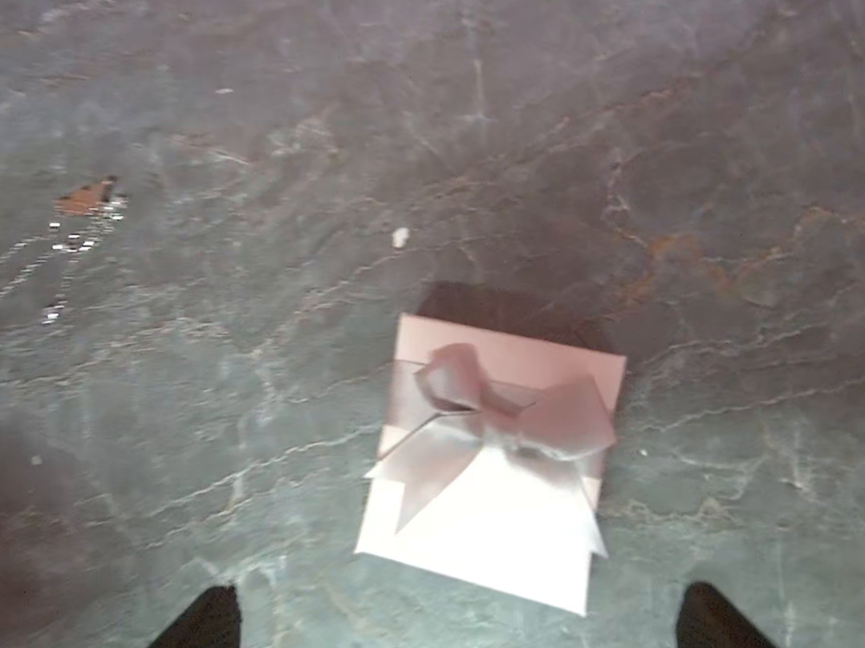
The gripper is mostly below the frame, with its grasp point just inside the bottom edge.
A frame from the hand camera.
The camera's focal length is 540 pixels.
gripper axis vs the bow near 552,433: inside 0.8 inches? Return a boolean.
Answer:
False
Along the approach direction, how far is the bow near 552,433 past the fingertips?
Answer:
2.7 inches.
